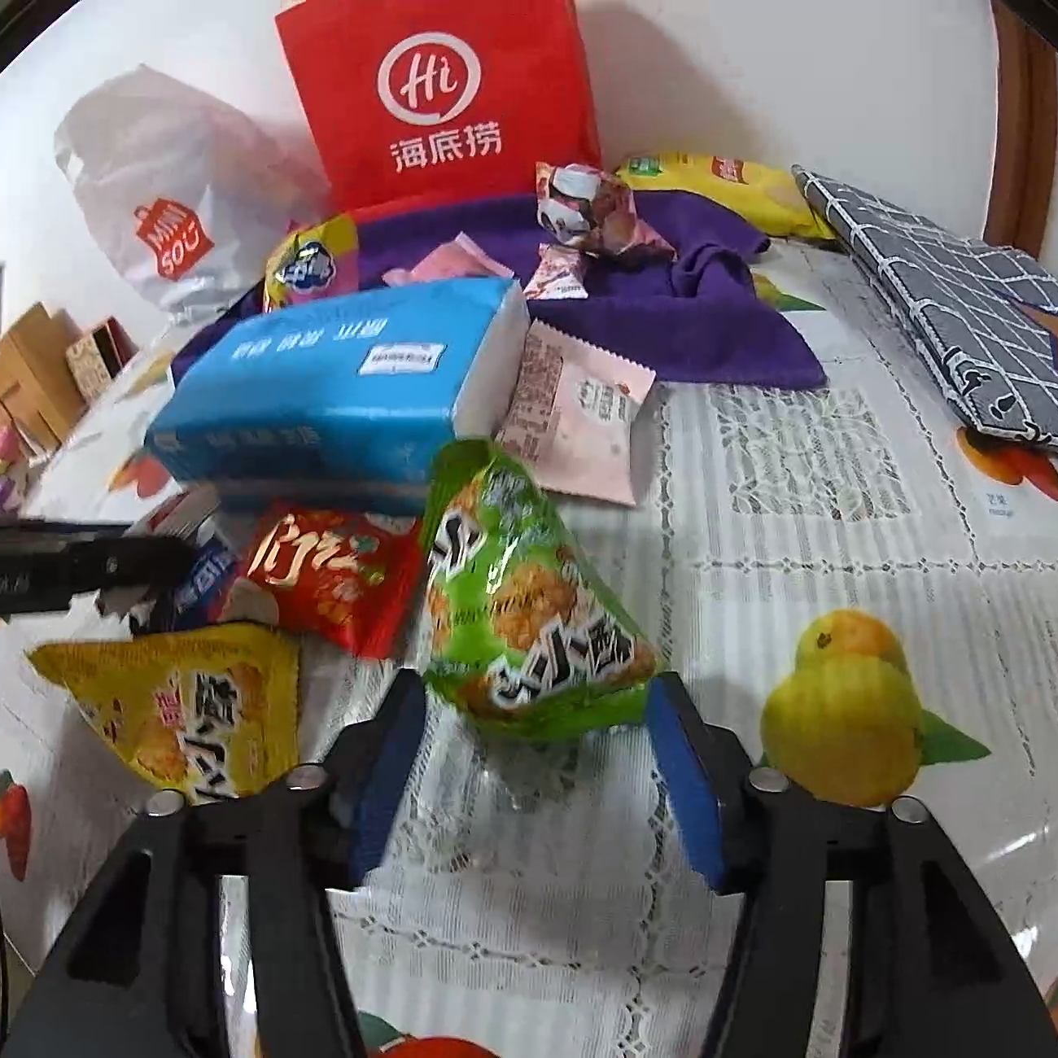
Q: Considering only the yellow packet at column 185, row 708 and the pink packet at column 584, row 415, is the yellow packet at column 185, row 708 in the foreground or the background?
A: the foreground
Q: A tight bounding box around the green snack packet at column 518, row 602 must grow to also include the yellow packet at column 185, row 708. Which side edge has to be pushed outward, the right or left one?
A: left
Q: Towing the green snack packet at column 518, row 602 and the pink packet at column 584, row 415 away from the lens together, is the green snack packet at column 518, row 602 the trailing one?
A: yes
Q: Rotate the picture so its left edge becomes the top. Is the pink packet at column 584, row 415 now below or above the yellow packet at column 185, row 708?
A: below
